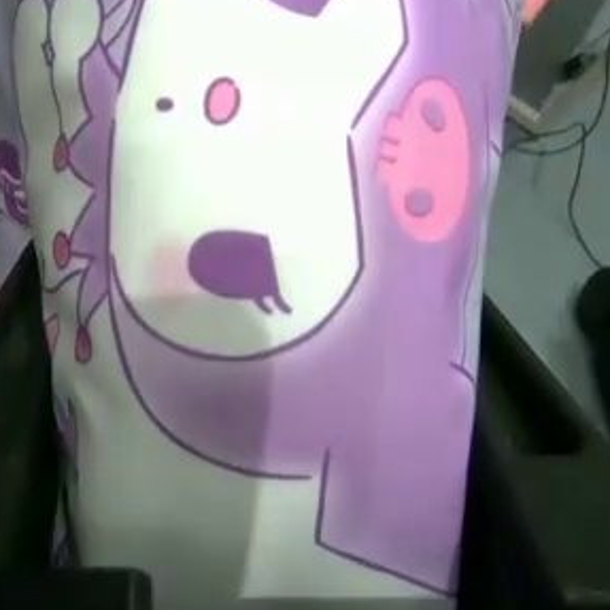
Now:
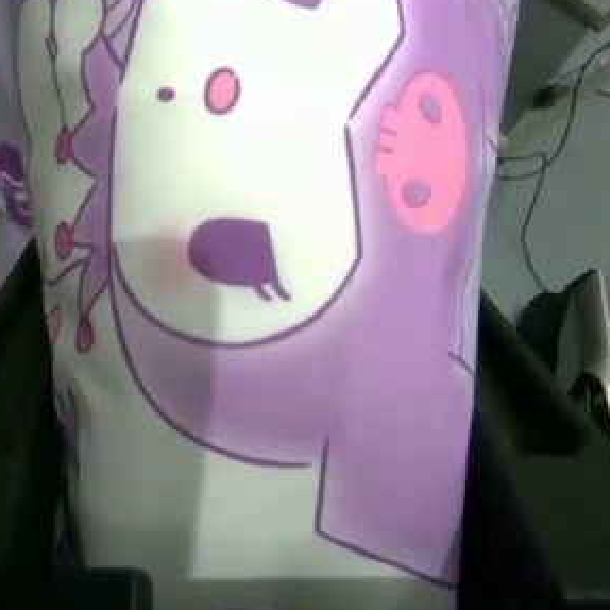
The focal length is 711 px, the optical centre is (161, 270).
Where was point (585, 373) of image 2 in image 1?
out of view
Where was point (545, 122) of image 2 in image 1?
[577, 92]
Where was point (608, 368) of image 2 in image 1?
out of view
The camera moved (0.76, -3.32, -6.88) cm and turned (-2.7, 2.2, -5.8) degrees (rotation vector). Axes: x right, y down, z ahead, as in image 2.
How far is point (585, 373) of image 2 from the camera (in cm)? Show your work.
Same point in image 1: out of view, so can't triangulate
Estimated depth ≈ 125.5 cm
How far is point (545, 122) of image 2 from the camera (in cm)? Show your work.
Same point in image 1: (577, 92)
Lens distortion: too large to triangulate
Estimated depth ≈ 174.1 cm
